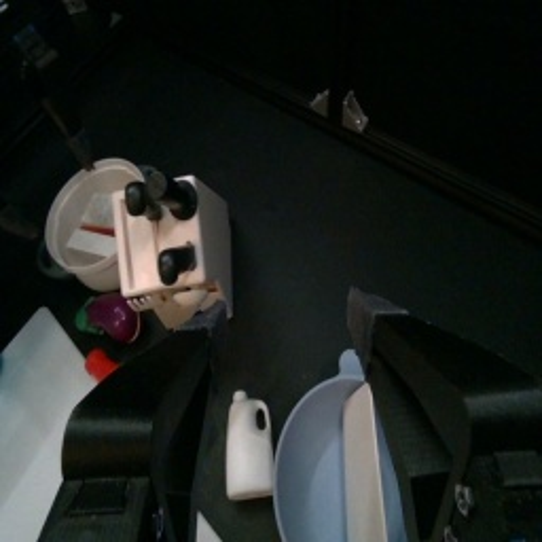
Could a parallel gripper set to 0.092 meters close around the small white bottle located at (248, 449)? Write 1 for yes and 0 for no. 1
